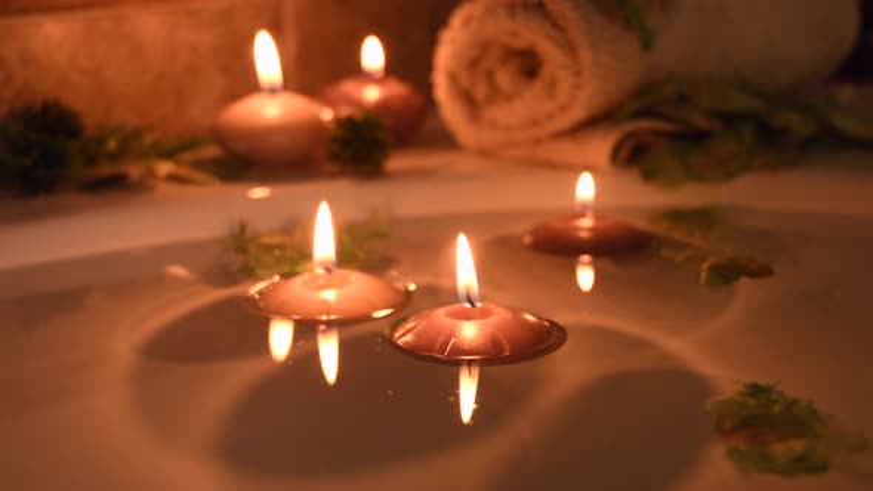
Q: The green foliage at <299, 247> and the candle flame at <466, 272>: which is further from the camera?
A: the green foliage
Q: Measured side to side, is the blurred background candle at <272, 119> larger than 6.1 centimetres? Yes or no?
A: no
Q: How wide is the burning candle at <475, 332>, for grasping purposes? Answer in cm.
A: 4.4 centimetres
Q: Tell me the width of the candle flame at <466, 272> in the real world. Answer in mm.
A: 5 millimetres
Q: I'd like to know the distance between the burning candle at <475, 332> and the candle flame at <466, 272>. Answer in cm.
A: 1.8 centimetres
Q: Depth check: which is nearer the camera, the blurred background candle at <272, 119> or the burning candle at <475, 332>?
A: the burning candle
